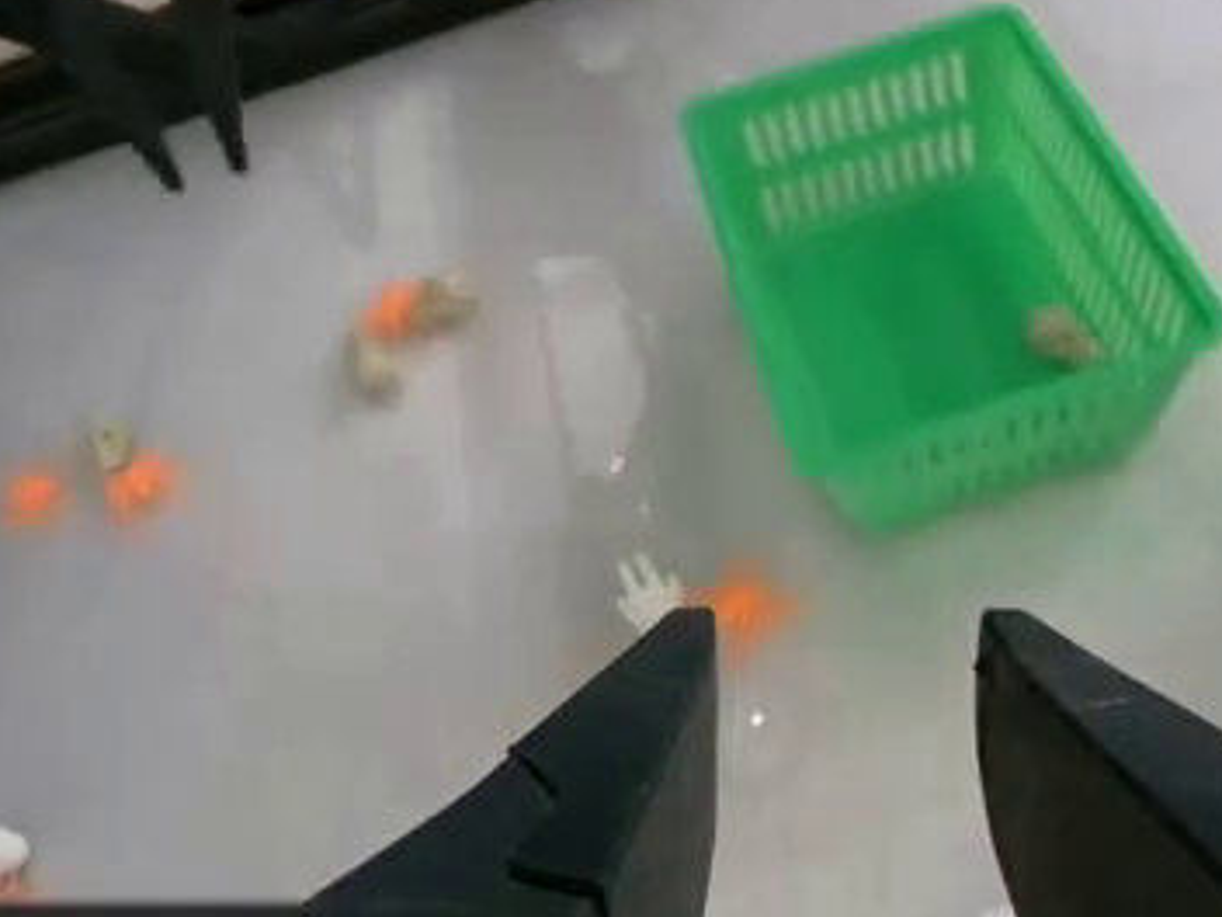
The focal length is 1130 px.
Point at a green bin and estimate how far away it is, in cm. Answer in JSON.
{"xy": [946, 248], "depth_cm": 38.1}
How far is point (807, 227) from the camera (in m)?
0.391
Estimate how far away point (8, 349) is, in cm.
45.2
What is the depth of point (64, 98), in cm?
52.2
